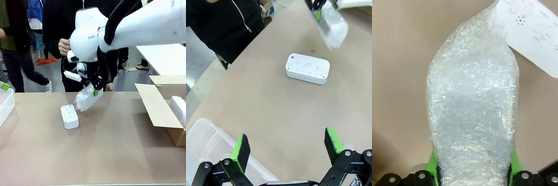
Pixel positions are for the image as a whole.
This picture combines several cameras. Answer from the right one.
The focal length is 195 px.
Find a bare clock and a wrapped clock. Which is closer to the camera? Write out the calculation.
Bare clock: pixel (539, 33), depth ≈ 22.8 cm
Wrapped clock: pixel (473, 124), depth ≈ 11.6 cm
Compare the depths: 11.6 < 22.8
Closer: wrapped clock
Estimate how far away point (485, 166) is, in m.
0.12
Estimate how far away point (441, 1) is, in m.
0.26
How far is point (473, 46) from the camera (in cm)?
11.2
